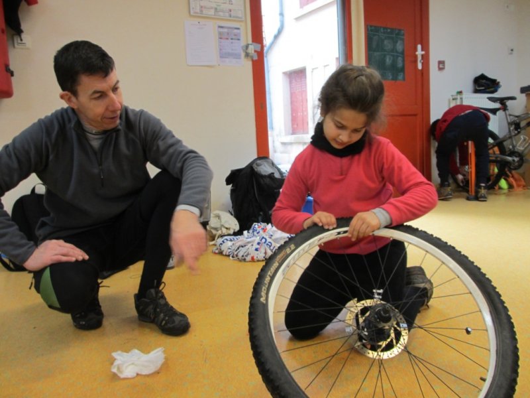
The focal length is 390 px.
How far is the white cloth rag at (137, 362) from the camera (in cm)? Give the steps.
Opposite edges: (111, 366), (165, 359)
Real size ≈ 15.1 cm
Size in pixels = √((165 − 111)² + (366 − 359)²) = 54 px
Distance from the camera = focal length × real size ÷ size in pixels = 390 × 15.1 ÷ 54 = 109.1 cm
